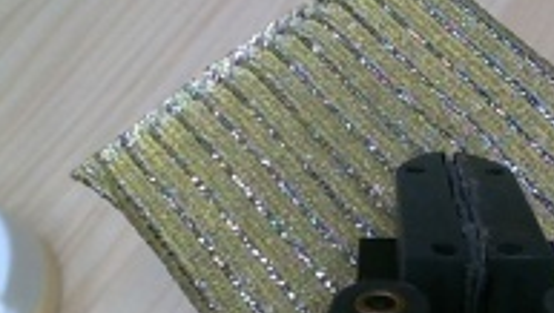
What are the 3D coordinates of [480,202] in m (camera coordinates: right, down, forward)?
(0.030, 0.007, 0.089)

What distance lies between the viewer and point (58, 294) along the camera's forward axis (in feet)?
0.734

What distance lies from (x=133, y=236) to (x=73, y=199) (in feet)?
0.099

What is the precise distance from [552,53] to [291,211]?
143 millimetres

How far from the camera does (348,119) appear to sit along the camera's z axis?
14.6 cm

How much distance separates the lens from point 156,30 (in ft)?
0.902

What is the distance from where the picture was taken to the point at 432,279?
0.079 metres

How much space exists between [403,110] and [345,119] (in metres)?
0.014

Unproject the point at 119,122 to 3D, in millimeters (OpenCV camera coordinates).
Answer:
(-59, -13, 255)

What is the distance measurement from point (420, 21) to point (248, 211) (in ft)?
0.227

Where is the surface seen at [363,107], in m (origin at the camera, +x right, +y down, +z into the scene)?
(0.021, -0.012, 0.148)

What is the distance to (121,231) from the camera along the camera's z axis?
0.758 ft

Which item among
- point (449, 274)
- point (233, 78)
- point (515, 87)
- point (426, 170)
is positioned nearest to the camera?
point (449, 274)

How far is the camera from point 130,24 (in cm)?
28.0

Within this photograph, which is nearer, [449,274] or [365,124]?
[449,274]

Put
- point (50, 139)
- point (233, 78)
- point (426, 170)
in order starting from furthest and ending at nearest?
point (50, 139)
point (233, 78)
point (426, 170)

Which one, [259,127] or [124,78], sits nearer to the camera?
[259,127]

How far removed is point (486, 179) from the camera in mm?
99

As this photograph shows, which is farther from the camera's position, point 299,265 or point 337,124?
point 337,124

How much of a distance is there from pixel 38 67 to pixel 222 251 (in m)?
0.181

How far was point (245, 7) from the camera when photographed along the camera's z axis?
0.270m

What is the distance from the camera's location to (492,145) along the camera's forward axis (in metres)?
0.131
